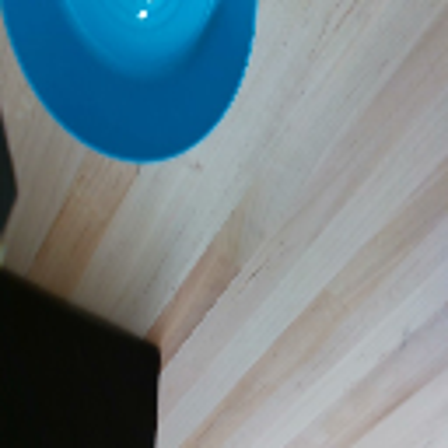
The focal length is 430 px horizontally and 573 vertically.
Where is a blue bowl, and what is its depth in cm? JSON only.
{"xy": [138, 82], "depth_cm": 25.0}
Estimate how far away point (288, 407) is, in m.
0.442
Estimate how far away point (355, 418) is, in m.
0.458
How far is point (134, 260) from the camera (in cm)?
33.2
